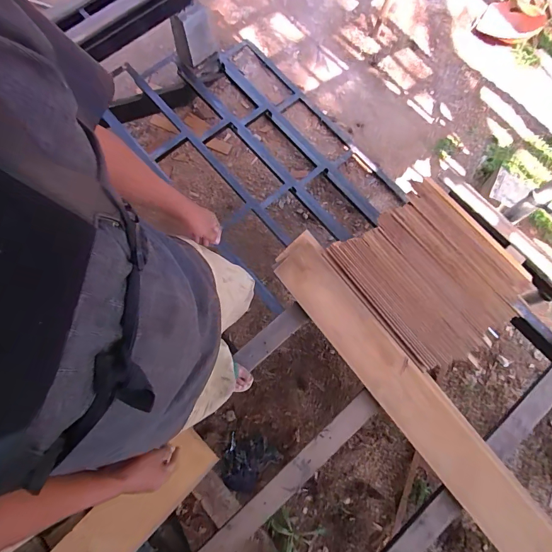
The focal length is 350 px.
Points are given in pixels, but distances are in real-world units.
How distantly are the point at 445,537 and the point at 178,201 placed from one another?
94.97 inches

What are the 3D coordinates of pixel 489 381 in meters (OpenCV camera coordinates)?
(1.337, 0.661, 2.218)

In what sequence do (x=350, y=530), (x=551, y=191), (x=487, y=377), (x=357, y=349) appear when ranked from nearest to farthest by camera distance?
(x=357, y=349), (x=551, y=191), (x=350, y=530), (x=487, y=377)

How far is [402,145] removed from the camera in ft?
8.641

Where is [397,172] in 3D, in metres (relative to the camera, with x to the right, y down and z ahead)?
(0.850, -0.722, 2.480)

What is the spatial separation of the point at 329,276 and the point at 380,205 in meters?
1.251

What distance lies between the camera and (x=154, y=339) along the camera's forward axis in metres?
0.375

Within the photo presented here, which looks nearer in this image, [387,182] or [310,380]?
[310,380]

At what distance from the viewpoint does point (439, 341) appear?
4.555 ft

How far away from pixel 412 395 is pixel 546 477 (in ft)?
5.314

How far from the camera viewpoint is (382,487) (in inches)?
80.97

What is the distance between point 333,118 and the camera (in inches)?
102.75

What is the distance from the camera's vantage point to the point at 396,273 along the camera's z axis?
1.447 m

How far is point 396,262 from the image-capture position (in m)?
1.457

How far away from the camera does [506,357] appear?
2299 millimetres

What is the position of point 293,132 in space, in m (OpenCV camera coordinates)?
(0.126, -1.011, 2.485)

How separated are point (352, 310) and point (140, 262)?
3.863 ft

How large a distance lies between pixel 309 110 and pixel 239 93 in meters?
0.536

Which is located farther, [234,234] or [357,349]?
[234,234]

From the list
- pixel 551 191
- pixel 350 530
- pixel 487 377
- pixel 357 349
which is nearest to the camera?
pixel 357 349

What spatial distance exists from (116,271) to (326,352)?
79.82 inches

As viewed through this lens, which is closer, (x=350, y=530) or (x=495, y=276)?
(x=495, y=276)

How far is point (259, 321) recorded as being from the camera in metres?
2.324
